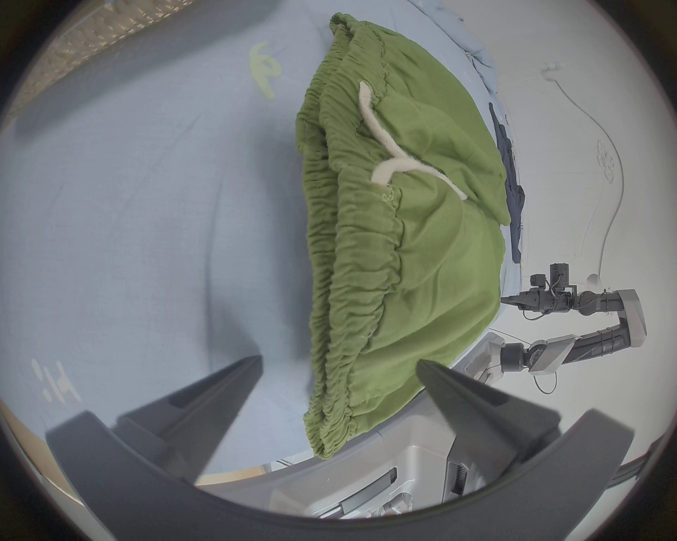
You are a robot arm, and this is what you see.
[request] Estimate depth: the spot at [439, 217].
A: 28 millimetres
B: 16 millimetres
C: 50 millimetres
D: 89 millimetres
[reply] D: 89 millimetres
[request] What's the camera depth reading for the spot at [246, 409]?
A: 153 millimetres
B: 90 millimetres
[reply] B: 90 millimetres
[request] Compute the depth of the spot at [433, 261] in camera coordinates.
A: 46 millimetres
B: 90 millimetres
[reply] B: 90 millimetres
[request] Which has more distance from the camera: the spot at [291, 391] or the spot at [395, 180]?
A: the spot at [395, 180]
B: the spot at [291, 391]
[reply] B: the spot at [291, 391]
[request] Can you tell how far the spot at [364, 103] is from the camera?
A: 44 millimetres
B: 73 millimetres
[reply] B: 73 millimetres
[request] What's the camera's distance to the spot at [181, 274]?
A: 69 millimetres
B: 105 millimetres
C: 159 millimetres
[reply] A: 69 millimetres
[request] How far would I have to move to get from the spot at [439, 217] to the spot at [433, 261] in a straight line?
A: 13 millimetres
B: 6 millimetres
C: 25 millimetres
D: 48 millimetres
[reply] C: 25 millimetres
